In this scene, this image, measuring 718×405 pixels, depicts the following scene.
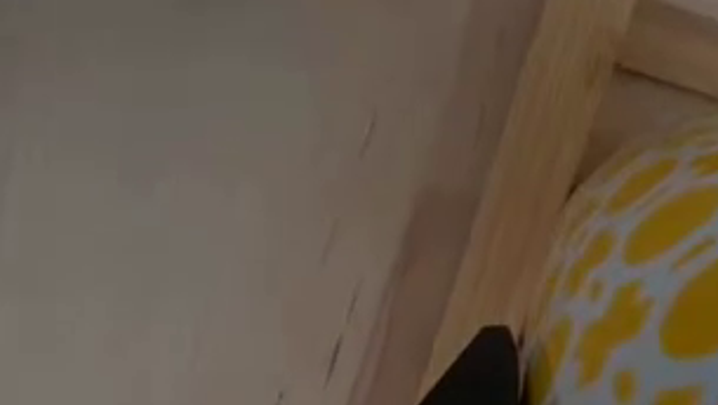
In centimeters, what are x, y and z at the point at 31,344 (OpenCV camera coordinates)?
(-7.7, 3.4, 19.3)

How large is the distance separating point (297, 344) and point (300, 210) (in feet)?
0.106

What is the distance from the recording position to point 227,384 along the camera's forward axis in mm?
187

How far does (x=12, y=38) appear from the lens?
0.592 feet

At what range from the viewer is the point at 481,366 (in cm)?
8.9

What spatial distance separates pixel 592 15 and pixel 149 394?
5.28 inches

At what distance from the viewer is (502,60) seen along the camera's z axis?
0.163 meters

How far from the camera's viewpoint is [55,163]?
184 mm

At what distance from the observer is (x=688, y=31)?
0.153 metres

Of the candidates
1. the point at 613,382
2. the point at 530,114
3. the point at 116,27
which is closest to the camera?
the point at 613,382

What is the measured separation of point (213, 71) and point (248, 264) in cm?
4.4

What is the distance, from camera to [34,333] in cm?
19.3

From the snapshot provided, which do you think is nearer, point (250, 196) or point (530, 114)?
point (530, 114)

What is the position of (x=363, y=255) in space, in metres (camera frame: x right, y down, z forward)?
(0.002, 0.012, 0.176)

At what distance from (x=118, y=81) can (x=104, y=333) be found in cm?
5.9

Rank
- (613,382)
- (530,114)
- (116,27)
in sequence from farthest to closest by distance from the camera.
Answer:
(116,27), (530,114), (613,382)

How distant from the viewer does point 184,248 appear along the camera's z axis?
183 mm

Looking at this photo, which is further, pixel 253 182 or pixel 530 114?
pixel 253 182

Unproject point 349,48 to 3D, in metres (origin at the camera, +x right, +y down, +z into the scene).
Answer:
(-0.001, -0.033, 0.168)

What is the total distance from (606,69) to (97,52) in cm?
10.9

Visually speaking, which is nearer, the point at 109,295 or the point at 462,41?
the point at 462,41

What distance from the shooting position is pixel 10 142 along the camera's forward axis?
185mm

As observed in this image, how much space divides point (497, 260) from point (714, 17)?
68 millimetres
